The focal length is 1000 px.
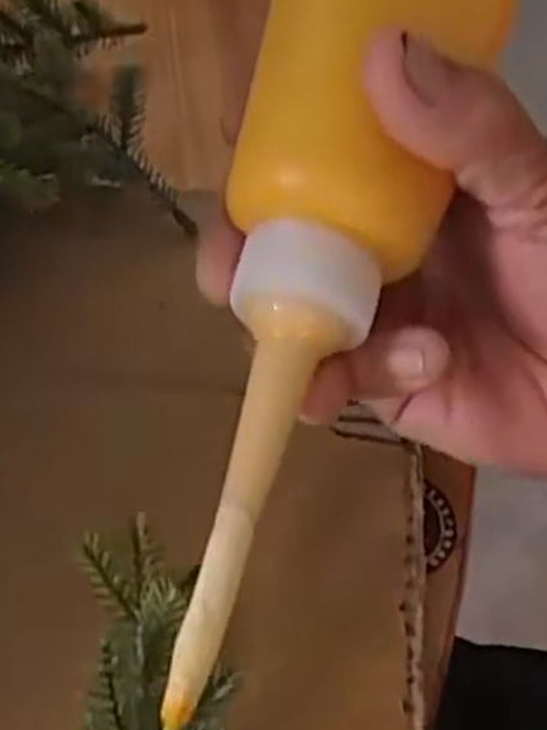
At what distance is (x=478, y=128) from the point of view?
19.6 cm

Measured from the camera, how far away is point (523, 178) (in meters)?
0.205

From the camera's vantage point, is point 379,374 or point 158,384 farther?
point 158,384

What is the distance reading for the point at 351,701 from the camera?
0.226m

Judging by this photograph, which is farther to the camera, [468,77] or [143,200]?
[143,200]

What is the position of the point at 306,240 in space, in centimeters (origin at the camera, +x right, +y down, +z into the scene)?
(0.7, -2.4, 19.8)

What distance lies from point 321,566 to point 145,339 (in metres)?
0.090

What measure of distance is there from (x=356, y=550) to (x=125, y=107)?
16.1cm

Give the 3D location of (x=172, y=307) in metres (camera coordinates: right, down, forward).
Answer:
(-0.030, -0.017, 0.305)

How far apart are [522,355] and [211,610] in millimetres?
100

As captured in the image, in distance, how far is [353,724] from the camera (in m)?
0.222

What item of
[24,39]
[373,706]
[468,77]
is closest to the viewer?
[468,77]

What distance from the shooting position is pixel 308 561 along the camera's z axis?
25.3cm

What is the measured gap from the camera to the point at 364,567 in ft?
0.821

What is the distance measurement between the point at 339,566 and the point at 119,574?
0.061 meters

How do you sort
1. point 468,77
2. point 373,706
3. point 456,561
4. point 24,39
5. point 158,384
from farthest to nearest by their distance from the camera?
point 24,39 → point 158,384 → point 456,561 → point 373,706 → point 468,77

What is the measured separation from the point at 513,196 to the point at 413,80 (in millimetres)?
35

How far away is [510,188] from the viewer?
8.10 inches

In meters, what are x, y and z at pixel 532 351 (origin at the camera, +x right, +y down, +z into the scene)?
(0.061, -0.003, 0.234)

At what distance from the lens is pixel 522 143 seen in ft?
0.663

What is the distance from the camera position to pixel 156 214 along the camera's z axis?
0.318 m

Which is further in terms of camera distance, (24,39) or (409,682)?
(24,39)
